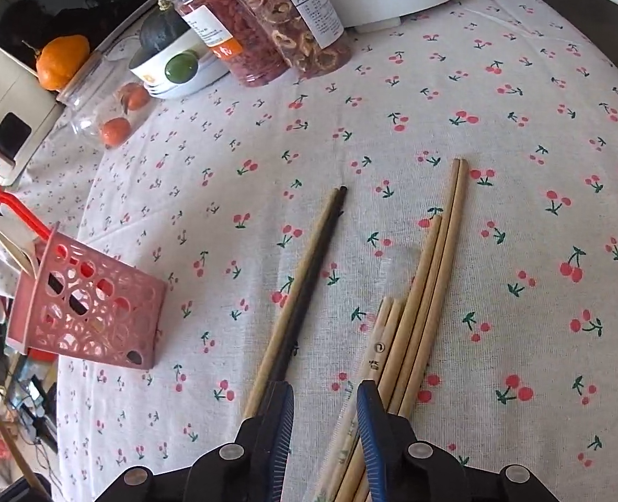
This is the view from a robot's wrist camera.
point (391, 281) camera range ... 0.15 m.
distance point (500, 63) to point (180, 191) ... 0.27 m.
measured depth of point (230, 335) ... 0.18 m.
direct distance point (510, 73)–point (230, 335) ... 0.25 m.
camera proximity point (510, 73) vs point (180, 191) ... Point (510, 73).
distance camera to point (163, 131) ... 0.32 m.
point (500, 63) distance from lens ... 0.17 m.
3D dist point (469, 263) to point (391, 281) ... 0.04 m.
